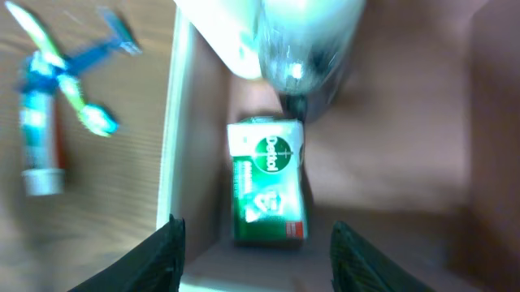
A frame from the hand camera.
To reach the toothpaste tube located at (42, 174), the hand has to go left.
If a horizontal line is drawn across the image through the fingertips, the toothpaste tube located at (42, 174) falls above it.
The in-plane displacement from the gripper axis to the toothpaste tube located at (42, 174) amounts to 0.206 m to the left and 0.058 m down.
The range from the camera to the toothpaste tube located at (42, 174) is 0.249 m.
